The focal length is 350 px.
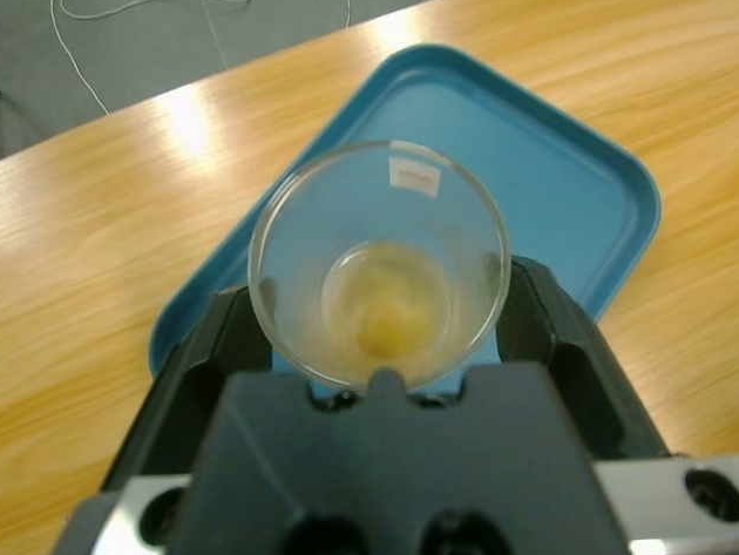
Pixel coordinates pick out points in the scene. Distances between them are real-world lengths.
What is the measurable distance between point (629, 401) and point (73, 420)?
0.234 metres

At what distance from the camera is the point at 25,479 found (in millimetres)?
167

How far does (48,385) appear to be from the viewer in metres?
0.179

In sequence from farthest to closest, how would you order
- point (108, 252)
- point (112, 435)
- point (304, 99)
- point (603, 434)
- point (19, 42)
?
point (19, 42) → point (304, 99) → point (108, 252) → point (112, 435) → point (603, 434)

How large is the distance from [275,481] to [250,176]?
190 millimetres

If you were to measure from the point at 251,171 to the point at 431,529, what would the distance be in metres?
0.204

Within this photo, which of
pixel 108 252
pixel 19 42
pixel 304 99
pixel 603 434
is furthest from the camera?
pixel 19 42

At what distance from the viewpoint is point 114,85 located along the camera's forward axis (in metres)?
1.083

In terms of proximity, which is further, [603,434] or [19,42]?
[19,42]

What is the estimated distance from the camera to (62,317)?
7.41 inches

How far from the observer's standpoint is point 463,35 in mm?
223

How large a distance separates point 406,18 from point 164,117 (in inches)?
6.35

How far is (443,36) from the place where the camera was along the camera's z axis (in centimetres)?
22.3

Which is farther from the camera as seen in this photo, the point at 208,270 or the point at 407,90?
the point at 407,90

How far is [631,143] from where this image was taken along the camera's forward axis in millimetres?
199

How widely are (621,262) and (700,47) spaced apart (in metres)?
0.166

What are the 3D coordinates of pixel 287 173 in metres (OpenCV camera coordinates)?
(-0.043, -0.055, 0.190)

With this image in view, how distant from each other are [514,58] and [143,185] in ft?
0.763

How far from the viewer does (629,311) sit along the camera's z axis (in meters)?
0.175

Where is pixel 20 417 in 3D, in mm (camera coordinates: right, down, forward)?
(-182, 72, 175)

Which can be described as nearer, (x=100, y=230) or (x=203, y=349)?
(x=203, y=349)

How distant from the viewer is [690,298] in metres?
0.175

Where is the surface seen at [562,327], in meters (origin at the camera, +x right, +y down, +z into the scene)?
(0.043, 0.011, 0.077)
